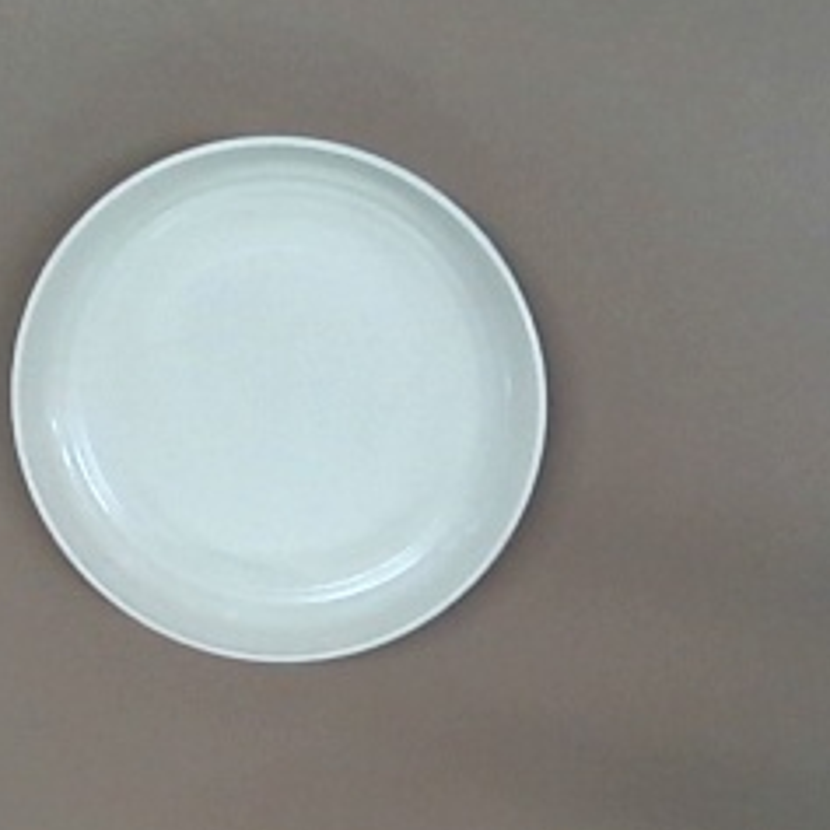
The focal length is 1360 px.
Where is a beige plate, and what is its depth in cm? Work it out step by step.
Position in the image: (285, 393)
Endpoints: (12, 400), (548, 400)
Span in the image = 548 - 12 = 536 px
Real span ≈ 19.9 cm
Distance = focal length * real span / span in the image = 1360 * 19.9 / 536 = 50.5 cm
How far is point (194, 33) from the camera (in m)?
0.49
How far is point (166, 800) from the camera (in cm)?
58.3
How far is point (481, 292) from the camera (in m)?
0.49
